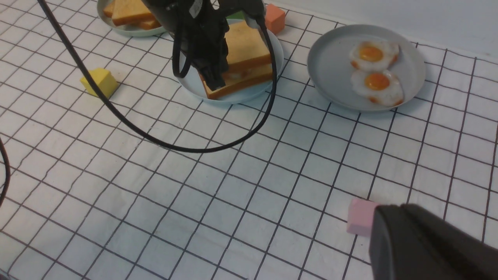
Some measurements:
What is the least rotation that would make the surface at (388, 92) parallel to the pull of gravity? ~87 deg
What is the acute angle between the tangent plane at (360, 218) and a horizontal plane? ~4 deg
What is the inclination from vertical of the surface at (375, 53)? ~87 deg
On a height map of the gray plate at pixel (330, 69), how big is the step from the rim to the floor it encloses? ~13 mm
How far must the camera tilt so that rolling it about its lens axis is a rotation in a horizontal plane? ~32 deg
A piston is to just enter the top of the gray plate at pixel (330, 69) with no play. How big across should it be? ~174 mm
